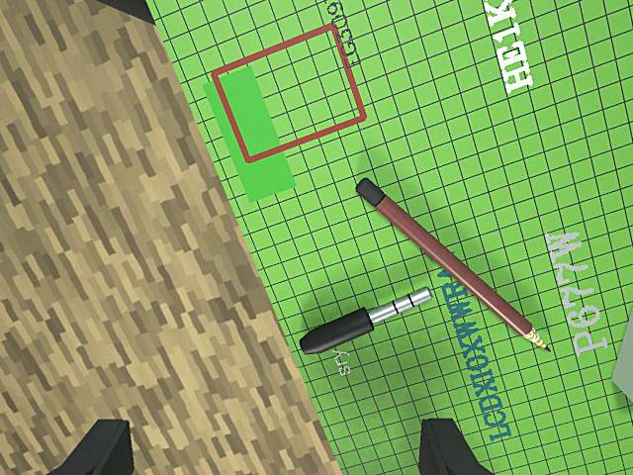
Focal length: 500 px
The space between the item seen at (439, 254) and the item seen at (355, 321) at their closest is 0.010 m.
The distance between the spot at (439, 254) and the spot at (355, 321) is 0.047 m.
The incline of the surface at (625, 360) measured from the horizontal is 90°.
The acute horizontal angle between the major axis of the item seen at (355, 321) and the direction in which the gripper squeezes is 27°.
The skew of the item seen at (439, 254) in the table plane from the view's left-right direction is 41°.
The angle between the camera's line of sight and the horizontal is 75°.
